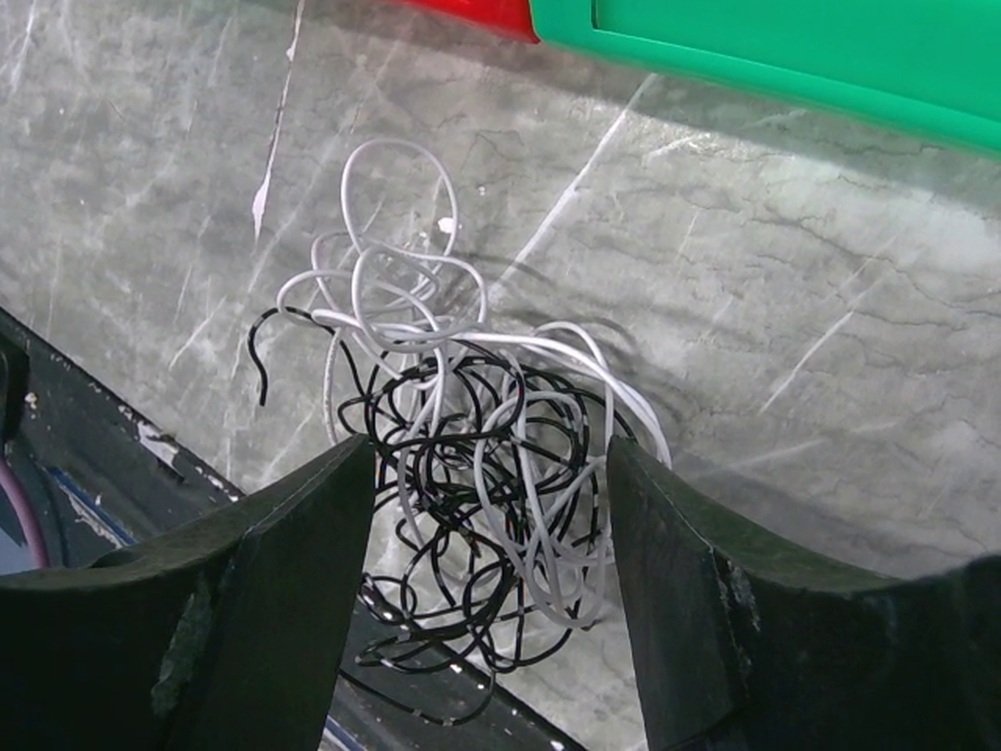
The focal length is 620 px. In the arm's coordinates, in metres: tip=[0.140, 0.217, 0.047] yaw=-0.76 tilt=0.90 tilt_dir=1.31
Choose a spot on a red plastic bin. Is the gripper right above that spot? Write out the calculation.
Red plastic bin: pixel (512, 24)
Going straight down, the gripper lands at: (526, 436)
Gap right in the picture ≈ 0.004 m
Gap up in the picture ≈ 0.098 m
Picture right, in the arm's axes = (cos(yaw), sin(yaw)) = (cos(-0.76), sin(-0.76)) = (0.725, -0.689)
Picture up, in the arm's axes = (-sin(yaw), cos(yaw)) = (0.689, 0.725)
Move = gap right * picture right + gap up * picture up = 0.004 * (0.725, -0.689) + 0.098 * (0.689, 0.725) = (0.070, 0.068) m
Goal = tip + move = (0.140, 0.217) + (0.070, 0.068) = (0.210, 0.285) m
Length of the move = sqrt(0.070^2 + 0.068^2) = 0.098 m
Lined up (within 0.02 m)? 0.098 >= 0.02, so no
